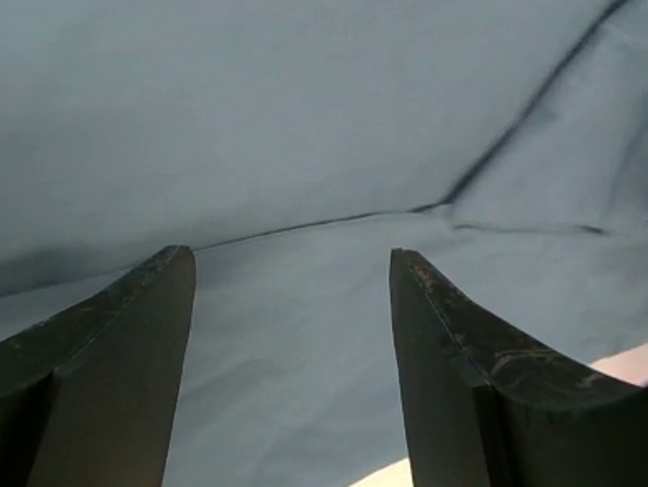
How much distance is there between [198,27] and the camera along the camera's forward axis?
21.1cm

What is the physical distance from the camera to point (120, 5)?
0.641 feet

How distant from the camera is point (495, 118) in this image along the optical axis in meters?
0.297

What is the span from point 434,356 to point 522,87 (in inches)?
9.36

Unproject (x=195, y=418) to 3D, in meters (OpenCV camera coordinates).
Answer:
(-0.048, 0.065, 0.250)

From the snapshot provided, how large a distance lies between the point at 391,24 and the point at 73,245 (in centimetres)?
14.4

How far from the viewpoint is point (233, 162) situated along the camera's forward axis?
9.08 inches

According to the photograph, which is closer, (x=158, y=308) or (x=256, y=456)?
(x=158, y=308)

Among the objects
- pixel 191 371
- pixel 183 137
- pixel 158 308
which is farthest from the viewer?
pixel 191 371

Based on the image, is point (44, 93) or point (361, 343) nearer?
point (44, 93)

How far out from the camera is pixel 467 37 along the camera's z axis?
27.5 centimetres

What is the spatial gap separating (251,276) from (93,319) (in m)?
0.147

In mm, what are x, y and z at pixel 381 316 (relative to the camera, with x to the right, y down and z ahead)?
(25, 31, 289)

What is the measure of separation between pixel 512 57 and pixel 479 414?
255 mm

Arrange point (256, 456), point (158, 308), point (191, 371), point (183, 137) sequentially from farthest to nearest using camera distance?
point (256, 456) > point (191, 371) > point (183, 137) > point (158, 308)

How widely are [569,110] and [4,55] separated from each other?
0.830 feet

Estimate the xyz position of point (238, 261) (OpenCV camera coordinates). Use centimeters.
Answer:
(-3.2, 0.6, 24.2)

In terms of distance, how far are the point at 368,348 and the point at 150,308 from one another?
186 millimetres

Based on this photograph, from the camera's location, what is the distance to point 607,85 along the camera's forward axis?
332 mm

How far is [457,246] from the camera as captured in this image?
302mm

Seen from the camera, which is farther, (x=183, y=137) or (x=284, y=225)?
(x=284, y=225)

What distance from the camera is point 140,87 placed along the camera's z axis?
206 millimetres

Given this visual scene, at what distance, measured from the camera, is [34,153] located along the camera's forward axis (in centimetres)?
19.4
